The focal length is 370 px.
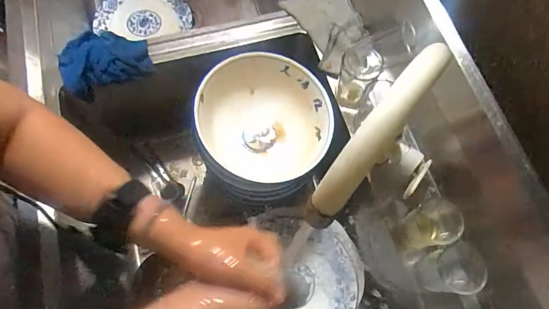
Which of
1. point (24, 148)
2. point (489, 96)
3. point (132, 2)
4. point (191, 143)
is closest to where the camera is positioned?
point (24, 148)

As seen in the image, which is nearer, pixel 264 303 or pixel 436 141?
pixel 264 303

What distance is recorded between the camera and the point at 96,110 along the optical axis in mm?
677

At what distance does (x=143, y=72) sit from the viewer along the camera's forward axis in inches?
23.21

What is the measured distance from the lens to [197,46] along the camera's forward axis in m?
0.62

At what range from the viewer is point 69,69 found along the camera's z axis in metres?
0.57

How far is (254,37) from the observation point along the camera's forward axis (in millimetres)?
628

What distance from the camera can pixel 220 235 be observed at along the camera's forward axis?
1.274 ft

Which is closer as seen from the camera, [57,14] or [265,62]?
[265,62]

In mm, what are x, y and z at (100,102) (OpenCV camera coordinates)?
(-307, -92, 657)

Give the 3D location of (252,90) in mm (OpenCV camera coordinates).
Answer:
(-36, -107, 625)

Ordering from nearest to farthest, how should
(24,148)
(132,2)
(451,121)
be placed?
(24,148) → (451,121) → (132,2)

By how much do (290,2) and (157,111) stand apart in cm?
31.0

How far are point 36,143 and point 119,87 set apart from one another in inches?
11.83

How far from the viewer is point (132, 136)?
0.75m

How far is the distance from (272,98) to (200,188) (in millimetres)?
276

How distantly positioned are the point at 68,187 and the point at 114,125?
1.236 ft

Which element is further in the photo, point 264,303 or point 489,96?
point 489,96

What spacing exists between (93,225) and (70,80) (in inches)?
11.71

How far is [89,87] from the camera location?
586mm

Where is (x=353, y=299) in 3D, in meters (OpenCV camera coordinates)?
(0.135, 0.246, 0.633)

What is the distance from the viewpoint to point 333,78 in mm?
600

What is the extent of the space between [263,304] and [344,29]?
1.465 feet
